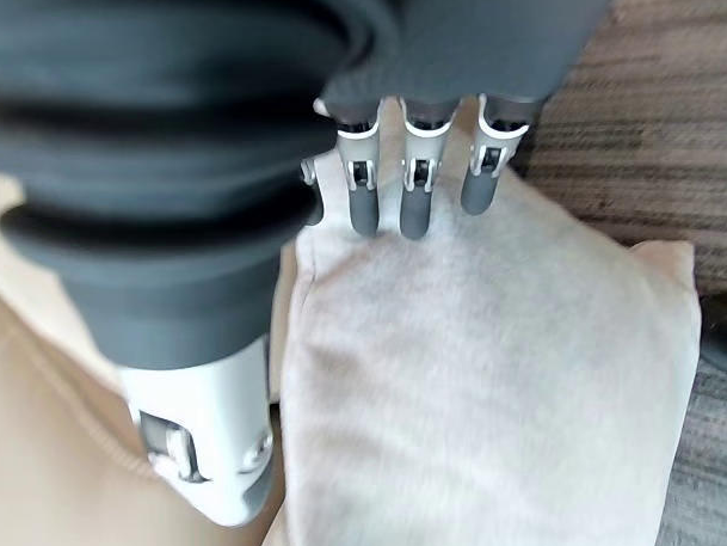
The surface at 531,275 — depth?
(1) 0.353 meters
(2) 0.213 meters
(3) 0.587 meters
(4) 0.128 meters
2
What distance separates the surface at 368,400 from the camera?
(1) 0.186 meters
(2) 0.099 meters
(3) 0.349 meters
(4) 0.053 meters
1
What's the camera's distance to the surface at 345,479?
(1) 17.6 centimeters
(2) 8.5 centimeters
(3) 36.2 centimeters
1
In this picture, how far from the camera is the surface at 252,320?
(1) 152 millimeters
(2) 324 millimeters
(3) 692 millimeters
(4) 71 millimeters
4
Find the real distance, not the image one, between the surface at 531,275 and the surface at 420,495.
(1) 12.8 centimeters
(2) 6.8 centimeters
1
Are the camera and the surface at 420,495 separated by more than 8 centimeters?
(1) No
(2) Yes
2
